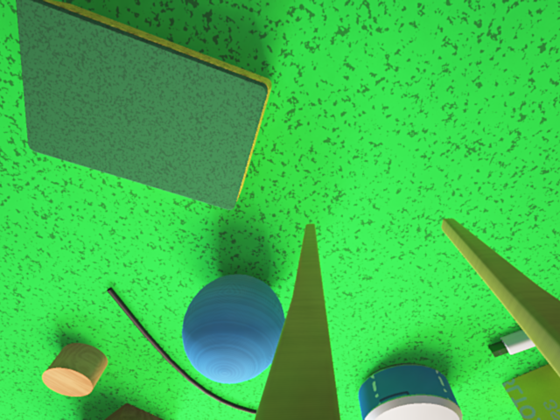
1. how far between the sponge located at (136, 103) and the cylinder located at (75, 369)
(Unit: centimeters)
23.3
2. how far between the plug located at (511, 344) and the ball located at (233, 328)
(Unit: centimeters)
22.8
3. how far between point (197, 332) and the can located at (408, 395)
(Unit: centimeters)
18.3
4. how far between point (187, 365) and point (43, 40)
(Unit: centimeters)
26.0
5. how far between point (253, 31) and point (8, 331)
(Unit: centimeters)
31.2
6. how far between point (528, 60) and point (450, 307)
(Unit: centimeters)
17.5
